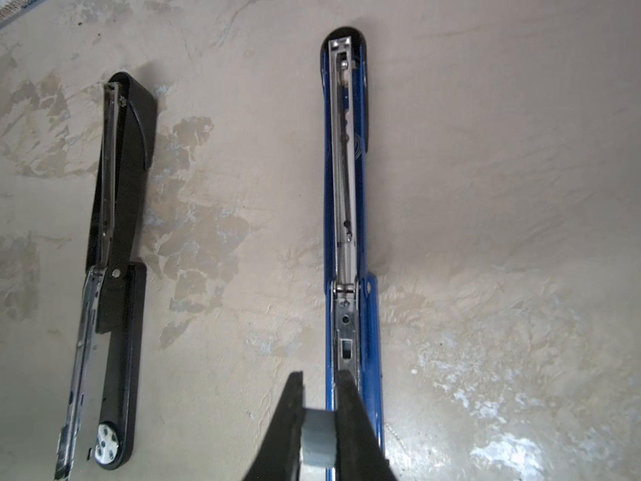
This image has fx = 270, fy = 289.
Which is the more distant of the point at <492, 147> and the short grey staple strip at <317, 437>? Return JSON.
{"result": "point at <492, 147>"}
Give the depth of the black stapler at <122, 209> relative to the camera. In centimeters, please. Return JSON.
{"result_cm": 20.5}
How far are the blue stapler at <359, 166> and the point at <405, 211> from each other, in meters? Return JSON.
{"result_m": 0.040}
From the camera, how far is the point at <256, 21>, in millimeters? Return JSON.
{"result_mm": 206}
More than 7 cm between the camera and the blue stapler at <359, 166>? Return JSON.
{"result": true}
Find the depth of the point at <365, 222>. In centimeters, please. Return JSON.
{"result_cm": 16.0}
